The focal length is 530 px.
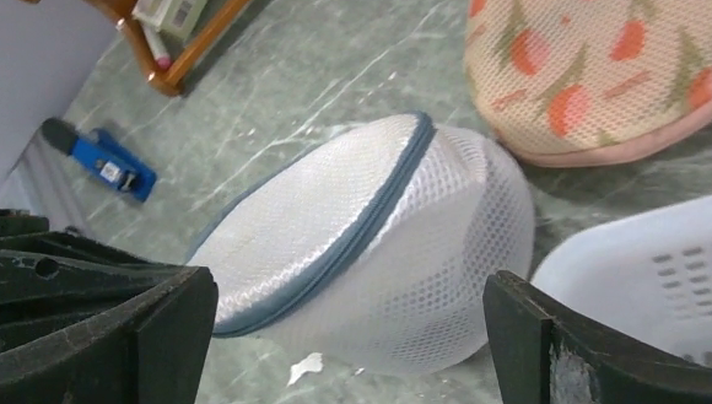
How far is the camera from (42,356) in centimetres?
8.5

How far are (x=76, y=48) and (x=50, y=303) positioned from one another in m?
0.563

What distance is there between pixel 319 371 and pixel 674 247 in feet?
0.841

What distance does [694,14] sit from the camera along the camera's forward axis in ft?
0.822

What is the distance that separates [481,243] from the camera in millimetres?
241

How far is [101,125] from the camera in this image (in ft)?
2.073

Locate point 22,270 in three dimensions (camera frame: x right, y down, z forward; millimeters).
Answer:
(-126, 26, 202)

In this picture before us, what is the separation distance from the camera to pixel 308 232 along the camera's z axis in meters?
0.226

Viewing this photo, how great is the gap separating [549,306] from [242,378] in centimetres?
35.1

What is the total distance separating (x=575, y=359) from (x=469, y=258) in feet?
0.519

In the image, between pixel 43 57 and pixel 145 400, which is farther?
pixel 43 57

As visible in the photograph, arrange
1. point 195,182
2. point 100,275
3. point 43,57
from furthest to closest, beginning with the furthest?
point 43,57 → point 195,182 → point 100,275

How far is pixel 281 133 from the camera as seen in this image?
1.505 feet

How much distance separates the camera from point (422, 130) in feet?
0.756

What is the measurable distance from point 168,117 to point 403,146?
0.401 m

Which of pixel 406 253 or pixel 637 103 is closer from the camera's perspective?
pixel 406 253

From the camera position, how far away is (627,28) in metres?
0.274

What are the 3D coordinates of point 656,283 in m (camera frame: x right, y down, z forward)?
(0.122, 0.033, 0.212)

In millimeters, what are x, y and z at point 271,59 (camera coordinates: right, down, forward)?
(-77, -130, 492)

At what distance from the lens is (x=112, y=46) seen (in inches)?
26.18

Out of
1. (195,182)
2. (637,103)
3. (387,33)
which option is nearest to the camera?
(637,103)

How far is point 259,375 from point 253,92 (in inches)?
9.81

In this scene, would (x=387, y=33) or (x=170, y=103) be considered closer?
(x=387, y=33)
